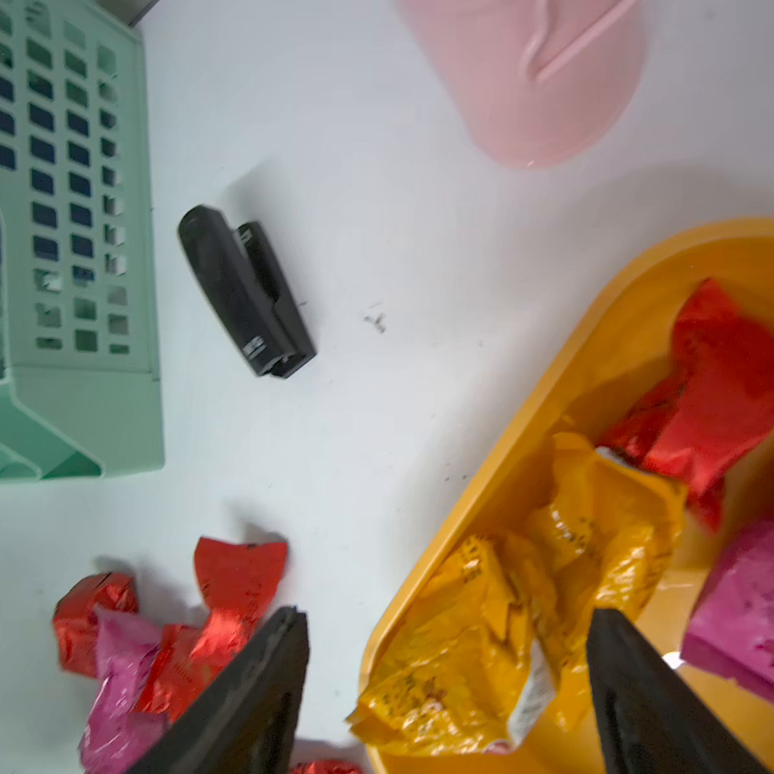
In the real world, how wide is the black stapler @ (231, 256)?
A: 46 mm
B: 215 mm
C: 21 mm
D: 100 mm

A: 46 mm

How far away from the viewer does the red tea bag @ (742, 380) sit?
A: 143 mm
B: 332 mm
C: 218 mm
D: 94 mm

A: 143 mm

